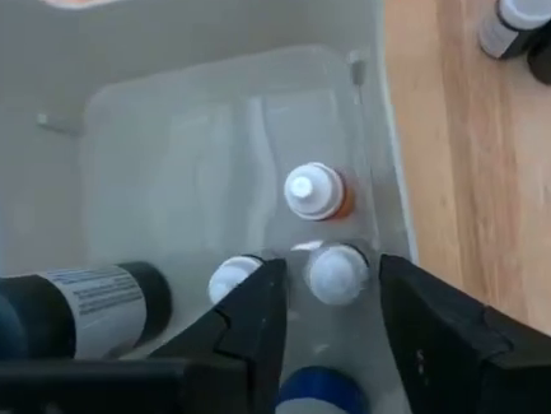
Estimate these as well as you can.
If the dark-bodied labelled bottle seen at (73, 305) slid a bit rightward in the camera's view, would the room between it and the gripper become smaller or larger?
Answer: smaller
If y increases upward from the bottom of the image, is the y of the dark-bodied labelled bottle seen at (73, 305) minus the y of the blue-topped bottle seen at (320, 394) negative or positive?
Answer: positive
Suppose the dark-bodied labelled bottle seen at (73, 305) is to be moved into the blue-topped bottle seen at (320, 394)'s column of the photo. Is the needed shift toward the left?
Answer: no
